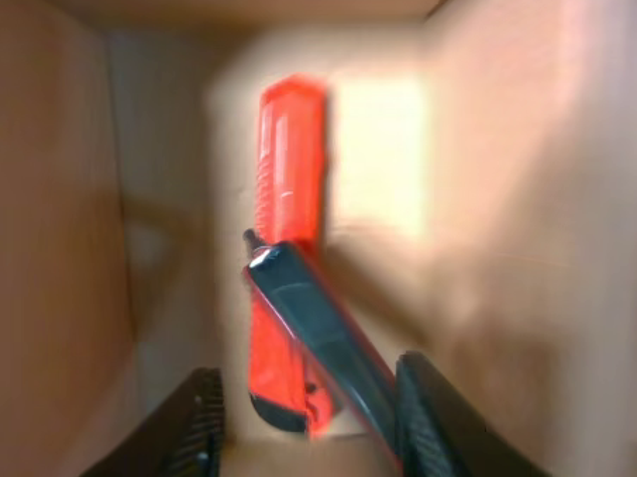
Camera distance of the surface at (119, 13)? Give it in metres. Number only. 0.155
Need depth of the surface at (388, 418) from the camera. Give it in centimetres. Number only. 13.8
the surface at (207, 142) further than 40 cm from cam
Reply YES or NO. NO
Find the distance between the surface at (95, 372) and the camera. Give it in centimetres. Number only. 16.5
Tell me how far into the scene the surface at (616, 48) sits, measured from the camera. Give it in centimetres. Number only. 19.1
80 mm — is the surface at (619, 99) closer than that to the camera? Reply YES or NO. NO
